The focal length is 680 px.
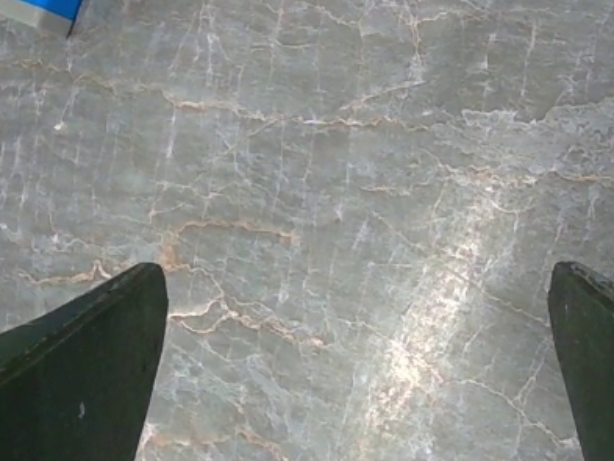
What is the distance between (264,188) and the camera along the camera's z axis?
0.290 meters

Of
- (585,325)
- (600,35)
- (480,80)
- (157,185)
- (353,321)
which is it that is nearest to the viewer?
(585,325)

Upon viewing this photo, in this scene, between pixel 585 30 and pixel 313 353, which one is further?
pixel 313 353

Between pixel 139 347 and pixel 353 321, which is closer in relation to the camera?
pixel 139 347

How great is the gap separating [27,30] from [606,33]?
0.309 m

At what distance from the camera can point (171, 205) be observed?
31.7 cm

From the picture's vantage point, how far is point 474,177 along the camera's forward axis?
9.45 inches

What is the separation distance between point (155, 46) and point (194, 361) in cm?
15.1

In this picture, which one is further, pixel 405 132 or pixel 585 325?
pixel 405 132

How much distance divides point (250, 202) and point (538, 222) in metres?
0.123

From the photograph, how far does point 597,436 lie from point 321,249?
0.539 feet

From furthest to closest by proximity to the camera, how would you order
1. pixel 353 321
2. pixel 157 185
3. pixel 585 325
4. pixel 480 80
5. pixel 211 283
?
pixel 157 185 > pixel 211 283 > pixel 353 321 > pixel 480 80 > pixel 585 325

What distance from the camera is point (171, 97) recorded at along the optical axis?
322 millimetres

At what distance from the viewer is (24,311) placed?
36.6 centimetres

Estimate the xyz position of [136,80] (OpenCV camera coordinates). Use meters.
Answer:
(-0.083, -0.074, 0.336)

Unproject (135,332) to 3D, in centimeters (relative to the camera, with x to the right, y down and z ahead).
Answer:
(-3.2, 1.9, 13.3)

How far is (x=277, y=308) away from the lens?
28.2 cm

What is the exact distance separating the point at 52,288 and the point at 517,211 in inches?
9.46

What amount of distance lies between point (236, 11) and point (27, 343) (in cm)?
23.5

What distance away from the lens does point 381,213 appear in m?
0.259

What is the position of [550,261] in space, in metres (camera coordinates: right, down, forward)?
(0.083, 0.011, 0.224)

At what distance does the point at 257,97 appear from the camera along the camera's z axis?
0.969 feet

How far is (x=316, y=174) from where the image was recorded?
27.6 cm
